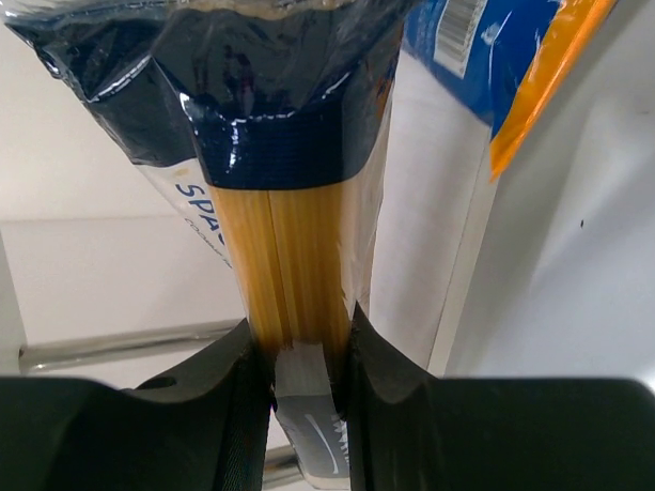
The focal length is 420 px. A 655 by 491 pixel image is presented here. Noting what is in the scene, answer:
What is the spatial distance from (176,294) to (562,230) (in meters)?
0.46

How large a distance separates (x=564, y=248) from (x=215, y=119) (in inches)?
9.54

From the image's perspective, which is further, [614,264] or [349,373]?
[614,264]

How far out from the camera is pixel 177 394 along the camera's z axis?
0.07 metres

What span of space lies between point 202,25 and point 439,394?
0.195 feet

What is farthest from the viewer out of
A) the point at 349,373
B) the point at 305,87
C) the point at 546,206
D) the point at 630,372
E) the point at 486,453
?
the point at 546,206

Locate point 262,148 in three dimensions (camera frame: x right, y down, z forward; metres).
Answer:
(-0.010, -0.015, 0.064)

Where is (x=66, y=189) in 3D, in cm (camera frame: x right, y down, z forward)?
(-33.4, -7.1, 53.5)

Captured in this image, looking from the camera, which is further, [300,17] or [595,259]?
[595,259]

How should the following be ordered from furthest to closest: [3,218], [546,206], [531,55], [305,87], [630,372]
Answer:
[3,218], [546,206], [630,372], [531,55], [305,87]

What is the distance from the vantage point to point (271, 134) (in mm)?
62

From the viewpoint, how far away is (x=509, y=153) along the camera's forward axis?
6.53 inches

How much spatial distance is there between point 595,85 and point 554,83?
103 millimetres

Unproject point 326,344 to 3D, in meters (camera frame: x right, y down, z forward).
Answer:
(0.000, 0.023, 0.096)

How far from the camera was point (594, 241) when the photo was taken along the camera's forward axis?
228mm

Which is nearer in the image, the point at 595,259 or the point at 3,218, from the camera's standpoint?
the point at 595,259

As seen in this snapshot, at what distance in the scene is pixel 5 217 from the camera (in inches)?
21.19

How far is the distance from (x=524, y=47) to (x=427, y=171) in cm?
11.1

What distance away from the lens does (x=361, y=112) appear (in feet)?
0.21

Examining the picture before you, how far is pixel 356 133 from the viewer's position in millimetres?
66

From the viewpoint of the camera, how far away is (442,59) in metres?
0.18

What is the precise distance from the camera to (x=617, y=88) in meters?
0.21

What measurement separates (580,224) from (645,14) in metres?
0.10
